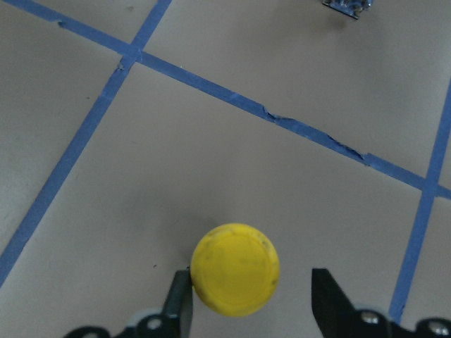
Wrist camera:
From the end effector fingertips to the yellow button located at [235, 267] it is 0.022 m.
